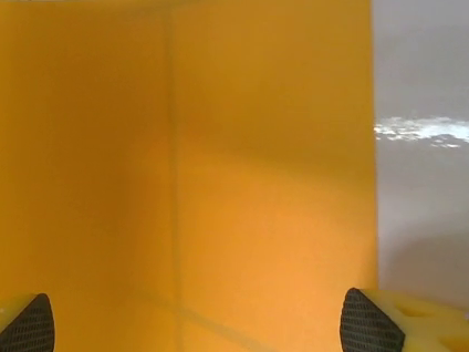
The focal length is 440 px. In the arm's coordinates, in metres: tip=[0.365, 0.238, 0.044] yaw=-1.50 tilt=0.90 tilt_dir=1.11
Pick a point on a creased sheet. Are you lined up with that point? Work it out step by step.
Creased sheet: at (167, 171)
Spot straight below the gripper: (285, 277)
Offset right in the picture ≈ -0.042 m
Offset up in the picture ≈ 0.026 m
Picture right, in the arm's axes = (cos(yaw), sin(yaw)) = (cos(-1.50), sin(-1.50)) = (0.071, -0.997)
Picture up, in the arm's axes = (-sin(yaw), cos(yaw)) = (0.997, 0.071)
Move = offset right * picture right + offset up * picture up = -0.042 * (0.071, -0.997) + 0.026 * (0.997, 0.071) = (0.023, 0.044) m
Goal = tip + move = (0.365, 0.238) + (0.023, 0.044) = (0.388, 0.282) m
Distance to move = sqrt(0.023^2 + 0.044^2) = 0.050 m
Lined up (within 0.02 m)? 0.050 >= 0.02, so no
